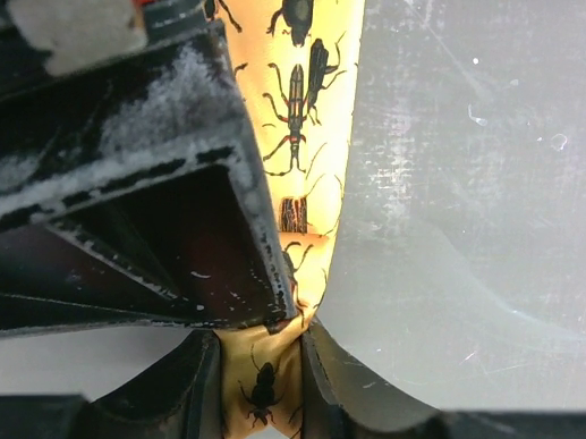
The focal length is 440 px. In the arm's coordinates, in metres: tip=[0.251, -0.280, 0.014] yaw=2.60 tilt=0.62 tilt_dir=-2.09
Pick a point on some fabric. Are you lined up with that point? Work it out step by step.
Fabric: pixel (293, 39)
Going straight down, the gripper lands at: (262, 320)
Gap right in the image ≈ 0.010 m
Gap up in the image ≈ 0.085 m
Image right, in the arm's axes = (cos(yaw), sin(yaw)) = (cos(2.60), sin(2.60)) = (-0.857, 0.516)
Image up, in the arm's axes = (-sin(yaw), cos(yaw)) = (-0.516, -0.857)
Move = gap right * image right + gap up * image up = 0.010 * (-0.857, 0.516) + 0.085 * (-0.516, -0.857) = (-0.052, -0.068) m
Target = tip + move = (0.251, -0.280) + (-0.052, -0.068) = (0.199, -0.348) m
Length of the move = sqrt((-0.052)^2 + (-0.068)^2) = 0.086 m
Lined up (within 0.02 m)? 0.086 >= 0.02, so no
